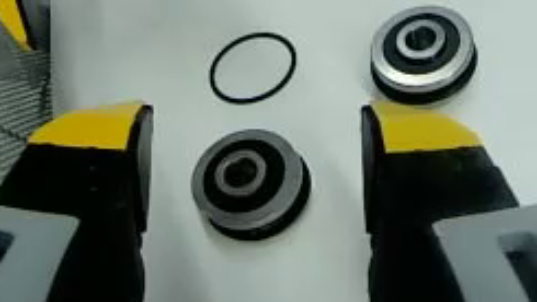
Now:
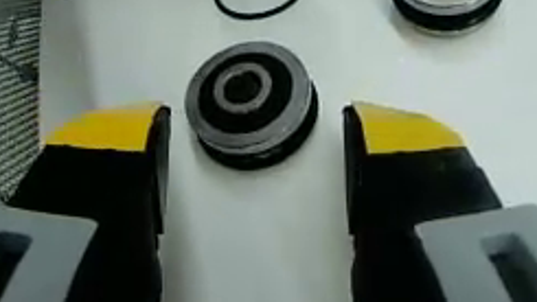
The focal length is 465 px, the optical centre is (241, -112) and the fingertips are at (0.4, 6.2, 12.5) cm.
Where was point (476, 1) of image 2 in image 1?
[450, 75]
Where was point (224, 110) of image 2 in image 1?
[226, 194]
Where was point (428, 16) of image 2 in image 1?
[406, 94]
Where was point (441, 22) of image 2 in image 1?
[419, 98]
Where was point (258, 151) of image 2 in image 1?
[259, 225]
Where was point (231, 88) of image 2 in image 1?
[230, 174]
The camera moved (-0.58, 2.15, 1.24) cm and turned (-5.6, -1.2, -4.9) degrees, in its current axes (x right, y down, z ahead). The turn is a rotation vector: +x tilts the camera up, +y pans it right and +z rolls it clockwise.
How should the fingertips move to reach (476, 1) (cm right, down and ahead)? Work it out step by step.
In image 1: (450, 75)
Lens distortion: too large to triangulate
Depth: about 13.9 cm
Right of the camera: about 7.9 cm
Down from the camera: about 3.8 cm
From the fingertips = (right, down, depth) - fingertips = (7.9, 3.8, 13.9) - (0.4, 6.2, 12.5) = (7.5, -2.4, 1.4) cm
Would closing now pinch that exact spot? no
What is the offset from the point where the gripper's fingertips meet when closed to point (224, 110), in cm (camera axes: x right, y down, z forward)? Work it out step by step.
In image 1: (226, 194)
Lens distortion: too large to triangulate
Depth: about 13.2 cm
Right of the camera: about -0.5 cm
Down from the camera: about 6.9 cm
From the fingertips = (right, down, depth) - fingertips = (-0.5, 6.9, 13.2) - (0.4, 6.2, 12.5) = (-0.9, 0.7, 0.7) cm
Would closing now pinch that exact spot? maybe
